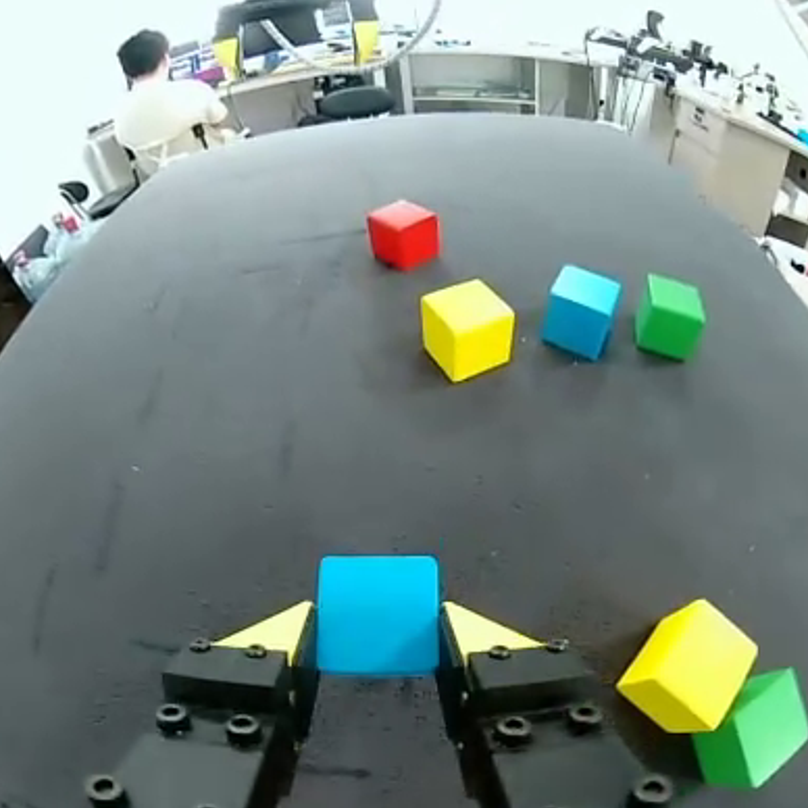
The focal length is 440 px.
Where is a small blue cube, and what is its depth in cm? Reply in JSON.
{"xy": [579, 307], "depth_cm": 17.6}
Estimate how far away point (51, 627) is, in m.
0.143
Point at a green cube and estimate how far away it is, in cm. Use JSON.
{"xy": [669, 327], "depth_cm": 17.7}
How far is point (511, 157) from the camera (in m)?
0.359
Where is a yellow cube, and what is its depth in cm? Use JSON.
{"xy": [465, 317], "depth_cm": 17.5}
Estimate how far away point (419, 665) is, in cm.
9.6
